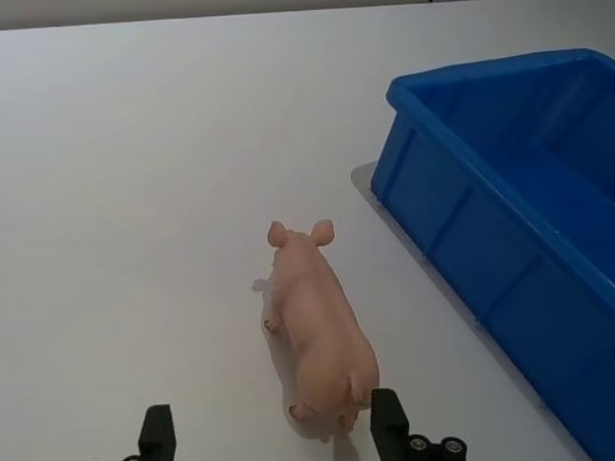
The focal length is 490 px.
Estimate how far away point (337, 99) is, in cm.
37.0
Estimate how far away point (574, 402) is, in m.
0.216
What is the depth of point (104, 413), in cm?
19.7
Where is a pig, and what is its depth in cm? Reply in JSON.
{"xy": [319, 332], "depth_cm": 18.9}
